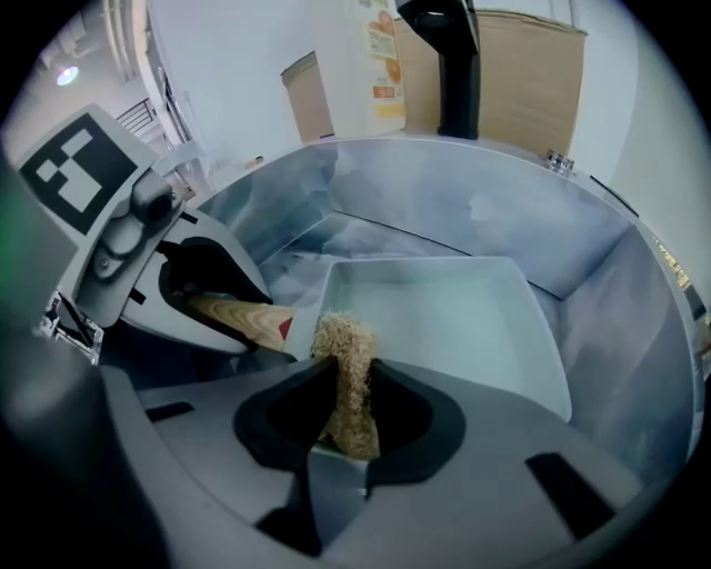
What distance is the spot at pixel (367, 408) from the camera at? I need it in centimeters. 9.1 centimetres.
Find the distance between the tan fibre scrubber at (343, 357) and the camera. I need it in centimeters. 10.0 centimetres.
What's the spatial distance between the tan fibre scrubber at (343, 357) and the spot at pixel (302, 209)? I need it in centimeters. 25.5 centimetres.
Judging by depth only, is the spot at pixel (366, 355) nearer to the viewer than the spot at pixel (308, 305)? Yes.
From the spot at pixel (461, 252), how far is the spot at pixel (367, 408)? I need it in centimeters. 21.5 centimetres.
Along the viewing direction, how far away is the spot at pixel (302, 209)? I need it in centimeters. 27.1 centimetres.
